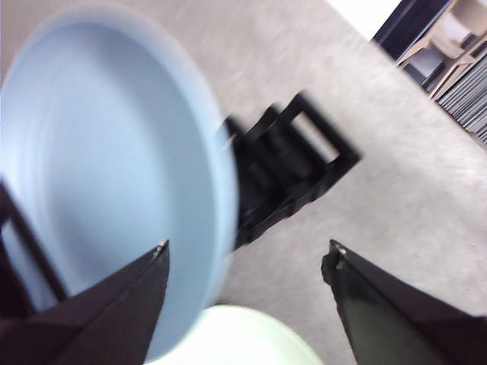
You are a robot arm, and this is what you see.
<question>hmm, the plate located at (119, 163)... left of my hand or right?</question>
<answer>Looks like left.</answer>
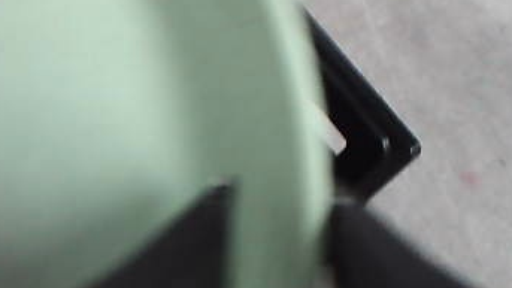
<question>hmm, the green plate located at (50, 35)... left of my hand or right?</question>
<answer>Looks like left.</answer>
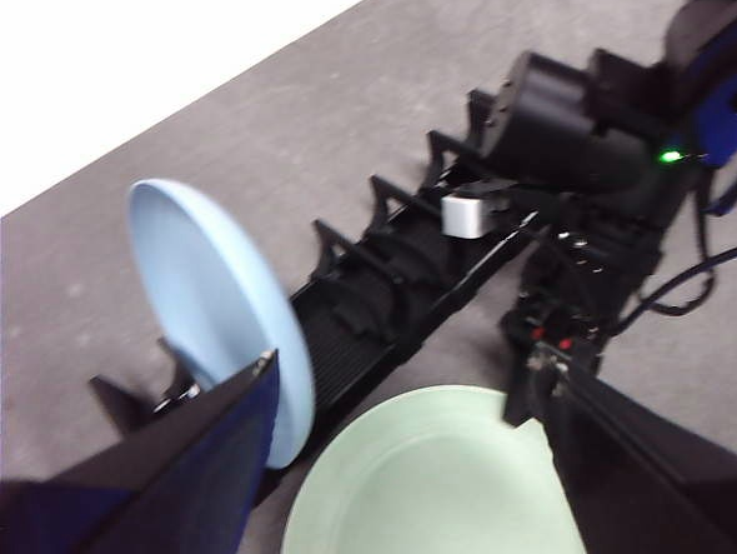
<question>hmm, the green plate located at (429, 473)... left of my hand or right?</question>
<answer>Looks like right.</answer>
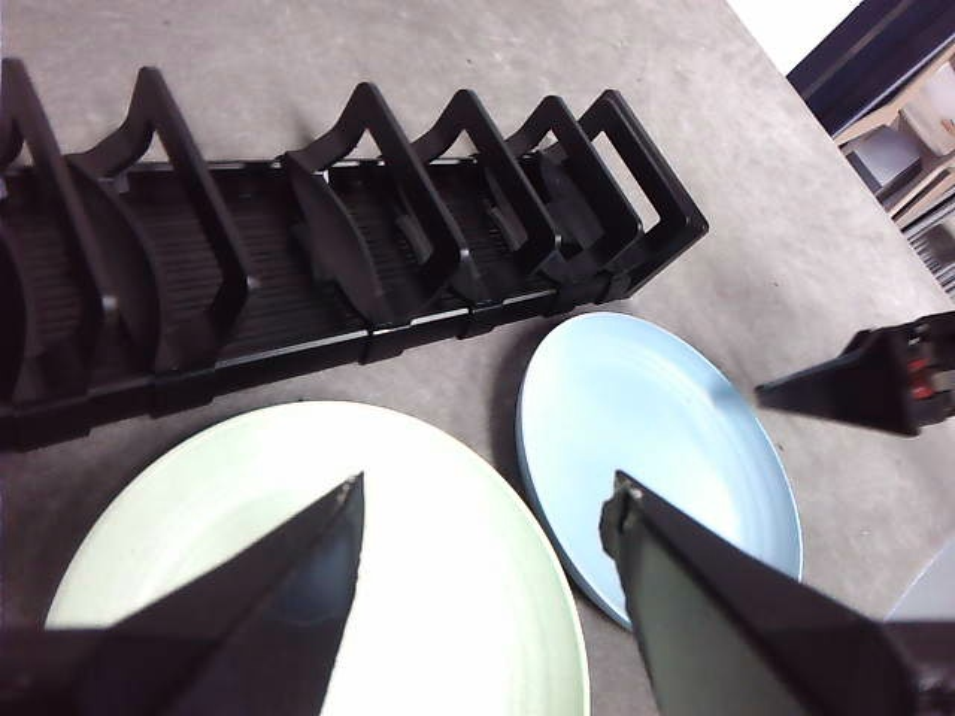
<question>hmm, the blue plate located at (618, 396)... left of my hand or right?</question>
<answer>Looks like right.</answer>
